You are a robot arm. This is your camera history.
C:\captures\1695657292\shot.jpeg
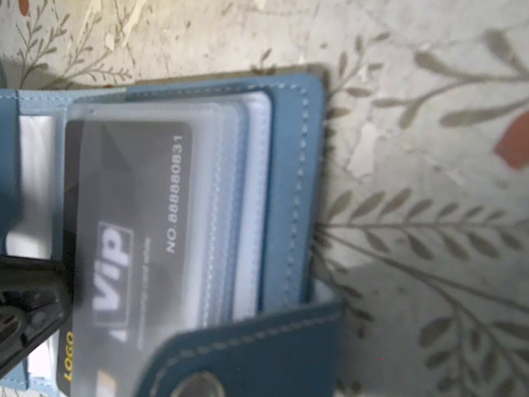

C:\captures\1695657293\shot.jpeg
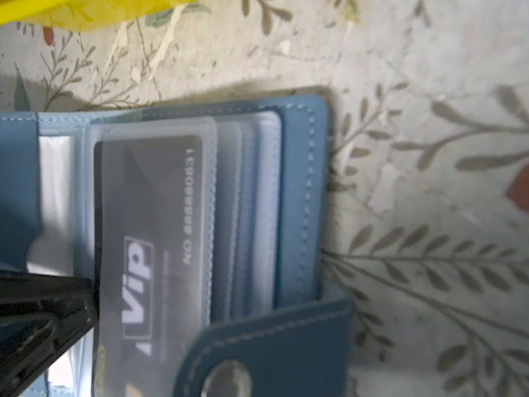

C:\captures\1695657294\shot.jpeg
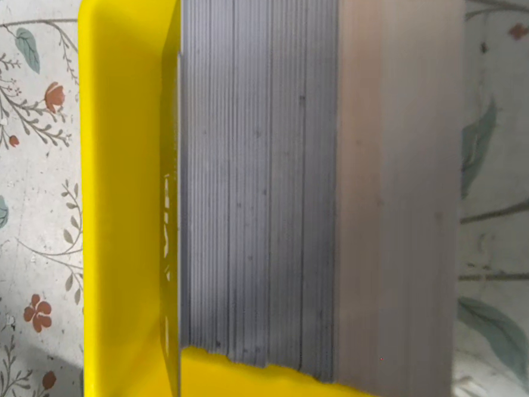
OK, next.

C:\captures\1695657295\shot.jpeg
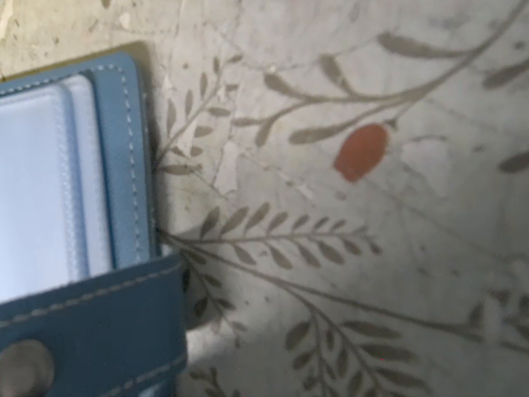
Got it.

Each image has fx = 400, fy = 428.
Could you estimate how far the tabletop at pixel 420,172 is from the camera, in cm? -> 8.1
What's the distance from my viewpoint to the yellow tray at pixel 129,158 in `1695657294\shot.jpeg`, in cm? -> 12.6
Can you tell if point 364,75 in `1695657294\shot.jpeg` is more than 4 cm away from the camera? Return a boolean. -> True
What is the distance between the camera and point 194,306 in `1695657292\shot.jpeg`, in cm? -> 8.7
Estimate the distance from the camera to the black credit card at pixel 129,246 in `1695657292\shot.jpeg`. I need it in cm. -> 9.4
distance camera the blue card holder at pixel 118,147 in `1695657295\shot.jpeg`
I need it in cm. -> 8.5
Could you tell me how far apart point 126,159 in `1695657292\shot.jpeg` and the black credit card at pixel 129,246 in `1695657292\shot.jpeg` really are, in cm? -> 2.0
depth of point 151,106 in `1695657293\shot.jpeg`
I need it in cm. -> 12.8
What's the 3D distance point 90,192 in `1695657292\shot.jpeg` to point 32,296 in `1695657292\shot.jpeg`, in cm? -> 3.2
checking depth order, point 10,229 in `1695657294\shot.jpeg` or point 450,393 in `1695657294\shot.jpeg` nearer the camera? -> point 450,393 in `1695657294\shot.jpeg`
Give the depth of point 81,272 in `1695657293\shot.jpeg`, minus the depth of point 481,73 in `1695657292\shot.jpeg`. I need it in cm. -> 3.2
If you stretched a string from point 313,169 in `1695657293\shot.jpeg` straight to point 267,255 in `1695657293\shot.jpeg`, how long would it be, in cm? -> 2.2
